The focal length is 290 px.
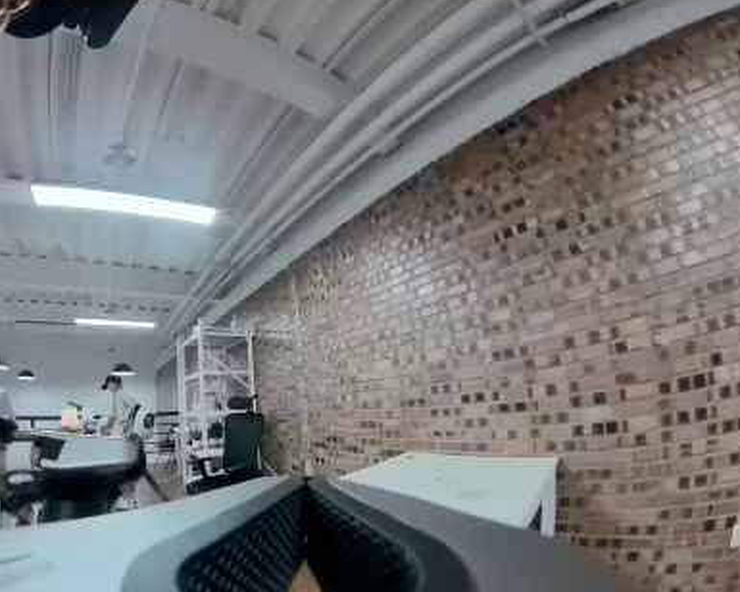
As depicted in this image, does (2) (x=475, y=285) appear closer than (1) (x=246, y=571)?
No

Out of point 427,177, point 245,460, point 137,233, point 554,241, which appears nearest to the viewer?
point 554,241

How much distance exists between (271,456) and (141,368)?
315.8 centimetres

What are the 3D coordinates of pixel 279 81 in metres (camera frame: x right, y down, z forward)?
(-0.418, -1.142, 1.332)

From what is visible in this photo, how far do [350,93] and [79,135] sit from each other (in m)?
1.895

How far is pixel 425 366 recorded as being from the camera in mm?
1580

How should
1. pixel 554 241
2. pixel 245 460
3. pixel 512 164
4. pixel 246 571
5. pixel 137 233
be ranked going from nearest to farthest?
pixel 246 571 → pixel 554 241 → pixel 512 164 → pixel 245 460 → pixel 137 233

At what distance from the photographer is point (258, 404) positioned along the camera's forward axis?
272.4 centimetres

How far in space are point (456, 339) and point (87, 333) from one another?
17.113 feet

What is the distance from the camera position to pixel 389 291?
1.833 m

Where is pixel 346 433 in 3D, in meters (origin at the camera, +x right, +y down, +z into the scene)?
(-0.137, 0.948, 1.870)

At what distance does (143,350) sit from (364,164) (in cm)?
447.3

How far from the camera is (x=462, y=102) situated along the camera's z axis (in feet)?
5.344

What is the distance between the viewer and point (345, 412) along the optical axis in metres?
1.917

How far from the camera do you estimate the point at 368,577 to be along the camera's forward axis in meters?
0.062

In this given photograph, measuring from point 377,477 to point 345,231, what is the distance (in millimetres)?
1667

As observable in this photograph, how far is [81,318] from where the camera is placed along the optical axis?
2.826 metres

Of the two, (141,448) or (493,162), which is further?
(493,162)

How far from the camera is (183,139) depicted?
1.739 metres

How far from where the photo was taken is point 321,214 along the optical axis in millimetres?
2409

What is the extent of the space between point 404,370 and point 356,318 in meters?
0.517

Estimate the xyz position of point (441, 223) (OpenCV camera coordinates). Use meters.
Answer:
(0.401, -0.404, 1.656)

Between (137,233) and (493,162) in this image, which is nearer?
(493,162)
